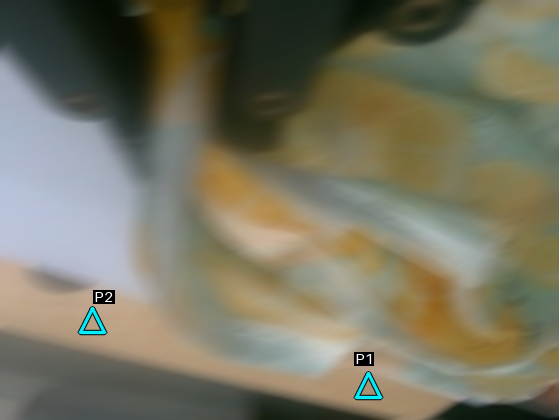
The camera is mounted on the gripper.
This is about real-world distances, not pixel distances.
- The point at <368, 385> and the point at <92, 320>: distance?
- 331 millimetres
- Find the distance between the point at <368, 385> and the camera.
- 539 millimetres
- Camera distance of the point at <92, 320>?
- 359 millimetres
